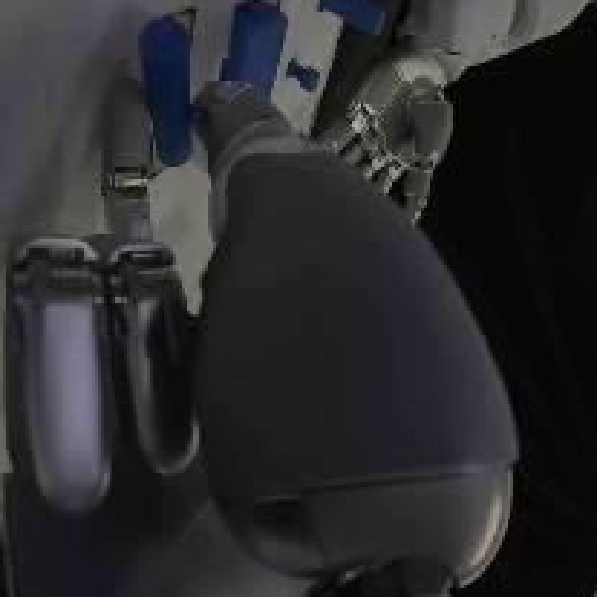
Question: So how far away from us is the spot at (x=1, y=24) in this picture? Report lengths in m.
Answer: about 0.063 metres

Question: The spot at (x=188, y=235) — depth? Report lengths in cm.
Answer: about 22.5 centimetres

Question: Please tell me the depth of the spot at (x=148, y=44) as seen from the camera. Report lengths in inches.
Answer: about 3.8 inches

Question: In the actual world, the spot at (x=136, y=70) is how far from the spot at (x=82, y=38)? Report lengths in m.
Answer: about 0.029 metres

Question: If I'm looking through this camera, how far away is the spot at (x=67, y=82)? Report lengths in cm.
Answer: about 9.2 centimetres

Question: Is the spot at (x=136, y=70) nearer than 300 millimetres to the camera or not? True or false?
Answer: true

